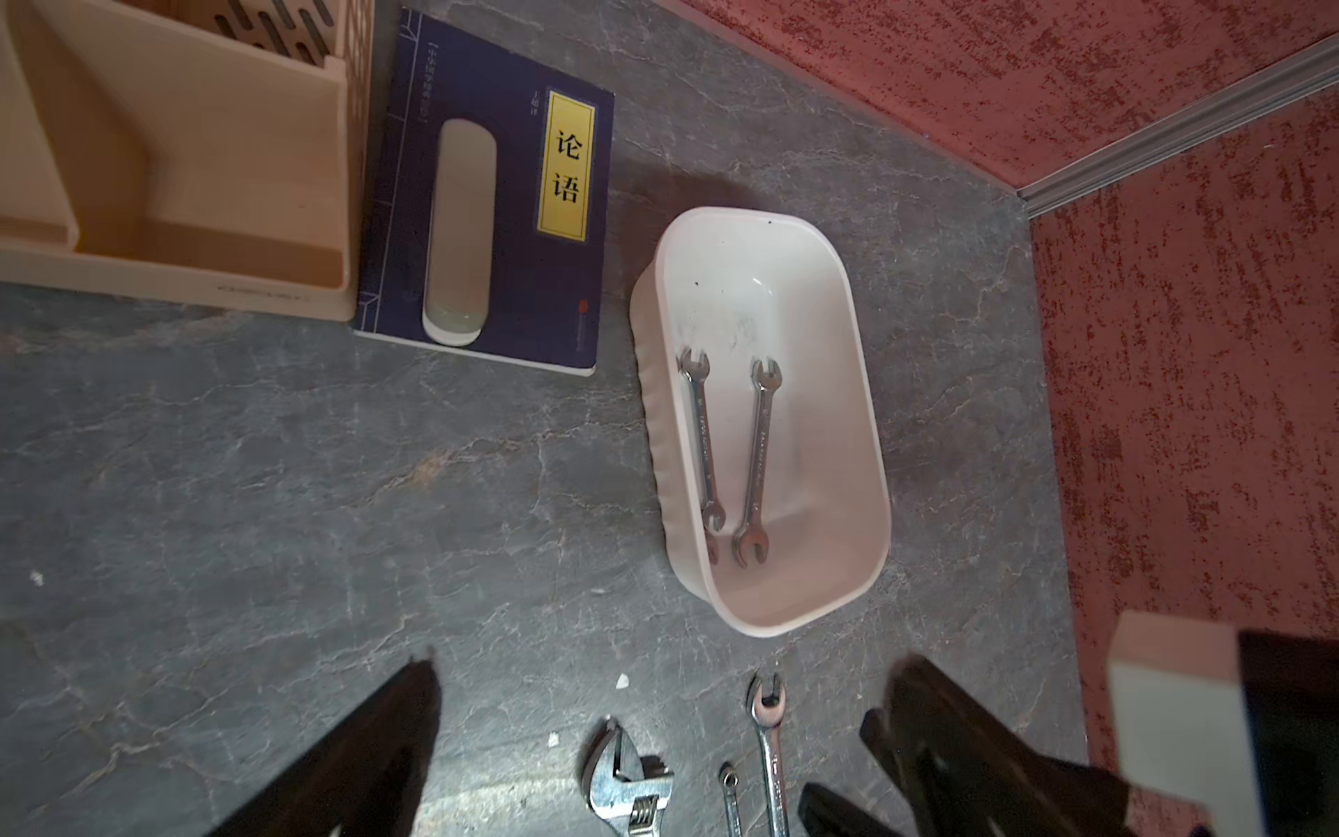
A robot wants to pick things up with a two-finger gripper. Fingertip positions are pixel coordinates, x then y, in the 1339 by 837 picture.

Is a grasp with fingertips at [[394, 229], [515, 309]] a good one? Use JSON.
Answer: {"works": false, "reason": "blocked"}

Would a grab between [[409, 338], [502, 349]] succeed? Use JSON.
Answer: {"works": false, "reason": "off_balance"}

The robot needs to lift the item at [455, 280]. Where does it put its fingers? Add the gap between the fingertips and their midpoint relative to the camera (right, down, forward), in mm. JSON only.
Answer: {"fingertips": [[411, 248], [502, 262]], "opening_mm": 46, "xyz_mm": [-114, -83, 260]}

